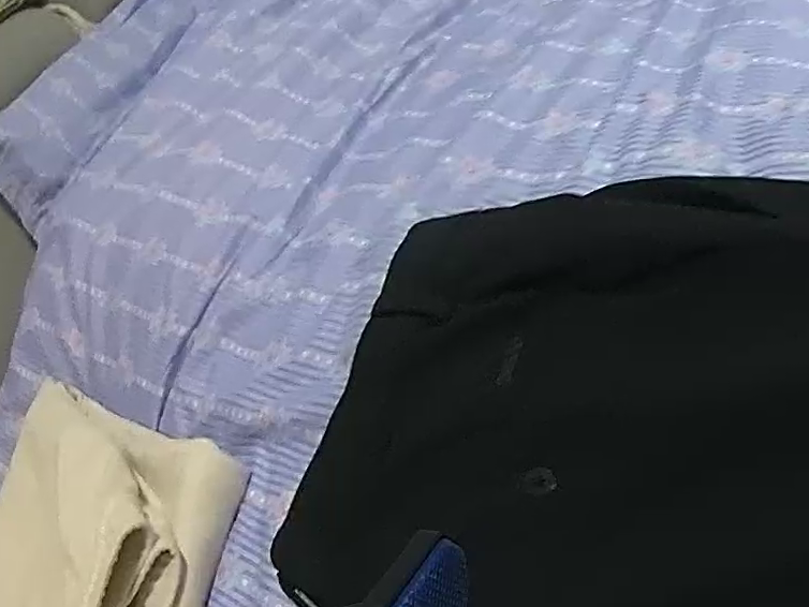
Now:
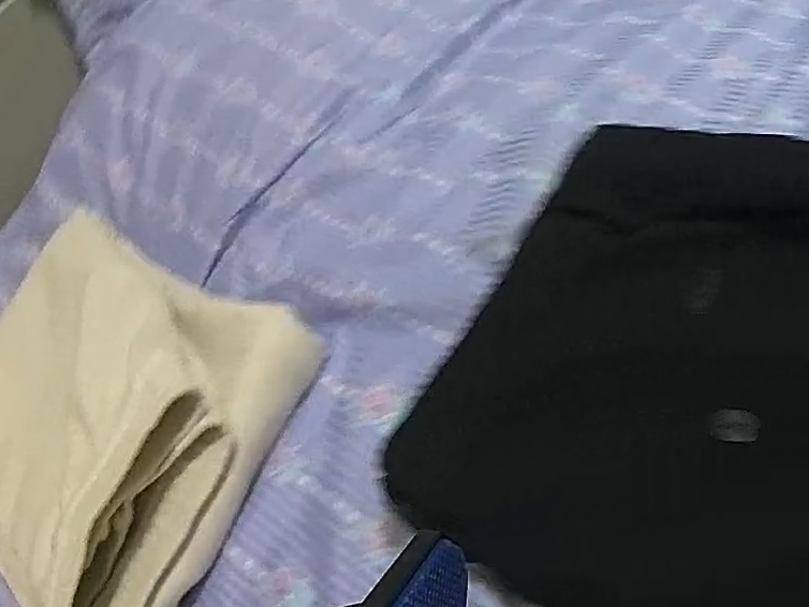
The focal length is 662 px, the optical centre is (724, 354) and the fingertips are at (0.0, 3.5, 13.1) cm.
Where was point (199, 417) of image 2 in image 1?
[151, 546]
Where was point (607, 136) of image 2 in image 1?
[416, 234]
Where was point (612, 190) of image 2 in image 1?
[420, 286]
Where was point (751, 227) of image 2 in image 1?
[544, 291]
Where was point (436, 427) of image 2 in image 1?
[307, 529]
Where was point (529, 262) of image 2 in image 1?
[362, 368]
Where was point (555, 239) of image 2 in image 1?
[380, 342]
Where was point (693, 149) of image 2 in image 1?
[488, 228]
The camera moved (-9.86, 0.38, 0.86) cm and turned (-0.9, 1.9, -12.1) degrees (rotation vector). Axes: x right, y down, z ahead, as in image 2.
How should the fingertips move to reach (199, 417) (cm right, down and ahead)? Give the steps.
Same point in image 1: (151, 546)
Lens distortion: too large to triangulate
Depth by eye: about 23.7 cm
Right of the camera: about -24.7 cm
Down from the camera: about 3.0 cm
Offset = (right, down, depth) - fingertips = (-24.7, 3.0, 23.7) - (0.0, 3.5, 13.1) = (-24.7, -0.5, 10.6) cm
Would the fingertips close on that exact spot? no
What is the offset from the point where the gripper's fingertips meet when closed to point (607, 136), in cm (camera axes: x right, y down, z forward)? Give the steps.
Same point in image 1: (416, 234)
Lens distortion: too large to triangulate
Depth by eye: about 32.0 cm
Right of the camera: about -5.9 cm
Down from the camera: about -11.1 cm
Offset = (right, down, depth) - fingertips = (-5.9, -11.1, 32.0) - (0.0, 3.5, 13.1) = (-5.9, -14.6, 18.9) cm
Would the fingertips close on that exact spot? no
